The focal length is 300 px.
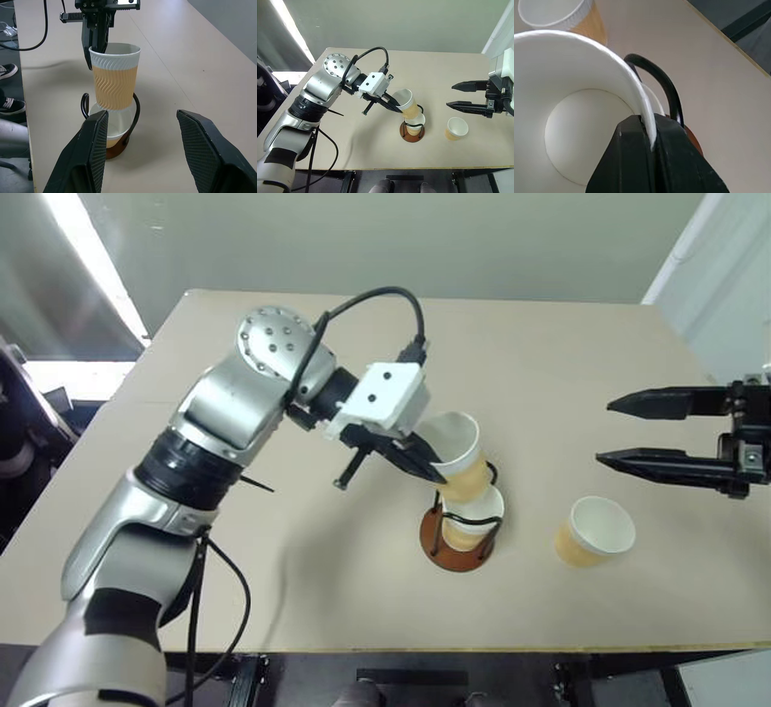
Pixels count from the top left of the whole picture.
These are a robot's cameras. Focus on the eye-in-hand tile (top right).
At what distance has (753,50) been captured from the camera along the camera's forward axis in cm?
47.6

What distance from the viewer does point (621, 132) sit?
0.076 m

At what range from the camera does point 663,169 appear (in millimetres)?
68

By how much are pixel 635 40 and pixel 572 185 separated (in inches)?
8.56

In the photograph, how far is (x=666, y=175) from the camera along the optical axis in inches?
2.61

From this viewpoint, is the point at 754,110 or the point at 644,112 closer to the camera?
the point at 644,112

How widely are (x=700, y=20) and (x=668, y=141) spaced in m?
0.274

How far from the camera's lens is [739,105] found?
28.2 centimetres

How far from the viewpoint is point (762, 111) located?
276mm

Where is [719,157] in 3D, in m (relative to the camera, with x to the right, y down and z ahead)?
(0.066, 0.053, 0.267)

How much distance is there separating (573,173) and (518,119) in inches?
1.60

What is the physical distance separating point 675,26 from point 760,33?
197mm

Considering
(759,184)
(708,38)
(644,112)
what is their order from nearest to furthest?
1. (644,112)
2. (759,184)
3. (708,38)

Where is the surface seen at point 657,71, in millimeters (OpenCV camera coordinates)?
(7, -13, 155)

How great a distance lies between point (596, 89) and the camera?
14.6cm

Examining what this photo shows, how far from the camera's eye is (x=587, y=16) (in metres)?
0.276

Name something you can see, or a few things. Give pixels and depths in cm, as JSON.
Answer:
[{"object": "held cup", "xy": [514, 168], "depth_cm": 12.8}]

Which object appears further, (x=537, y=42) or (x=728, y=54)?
(x=728, y=54)
